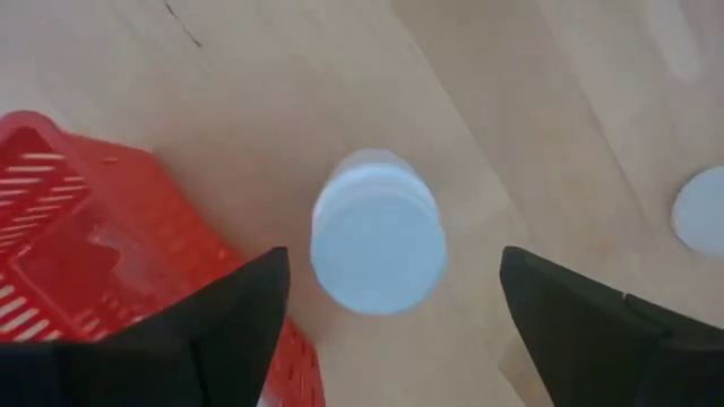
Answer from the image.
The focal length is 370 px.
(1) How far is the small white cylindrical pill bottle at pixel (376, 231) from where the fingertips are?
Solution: approximately 1.7 cm
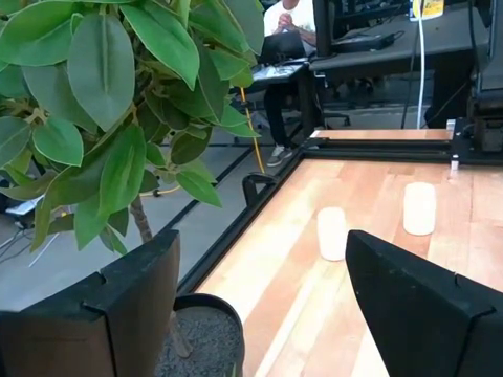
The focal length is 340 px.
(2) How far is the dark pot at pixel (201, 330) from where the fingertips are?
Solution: approximately 26.6 cm
